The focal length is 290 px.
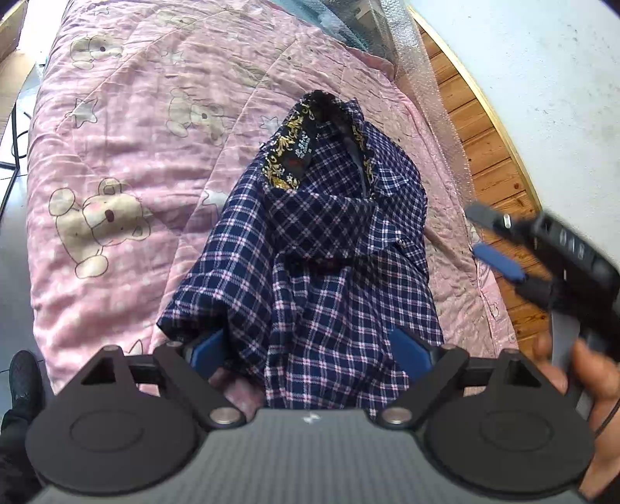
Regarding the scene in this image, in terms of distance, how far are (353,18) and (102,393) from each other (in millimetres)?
924

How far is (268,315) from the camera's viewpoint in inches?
6.00

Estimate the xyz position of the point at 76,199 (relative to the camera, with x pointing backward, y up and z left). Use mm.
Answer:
(-129, 38, 143)

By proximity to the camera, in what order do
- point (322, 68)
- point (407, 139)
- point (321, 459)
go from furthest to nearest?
1. point (407, 139)
2. point (322, 68)
3. point (321, 459)

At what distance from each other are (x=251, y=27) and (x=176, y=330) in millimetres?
445

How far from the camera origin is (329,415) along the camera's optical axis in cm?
6.0

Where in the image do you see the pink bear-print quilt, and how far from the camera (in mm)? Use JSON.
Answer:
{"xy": [128, 163], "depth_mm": 160}

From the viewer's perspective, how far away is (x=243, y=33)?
1.007 ft

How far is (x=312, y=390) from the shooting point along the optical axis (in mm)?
162

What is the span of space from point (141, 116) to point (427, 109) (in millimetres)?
671

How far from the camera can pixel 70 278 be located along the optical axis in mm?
116

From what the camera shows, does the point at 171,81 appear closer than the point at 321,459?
No

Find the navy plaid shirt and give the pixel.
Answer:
(329, 240)

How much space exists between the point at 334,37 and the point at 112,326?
0.813 m

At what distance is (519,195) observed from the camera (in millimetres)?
561

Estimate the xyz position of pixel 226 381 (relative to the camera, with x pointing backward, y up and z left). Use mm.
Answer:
(-158, -71, 52)

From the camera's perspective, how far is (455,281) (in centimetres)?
50.9

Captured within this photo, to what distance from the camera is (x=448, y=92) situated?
2.000 feet

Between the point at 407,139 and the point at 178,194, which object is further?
the point at 407,139
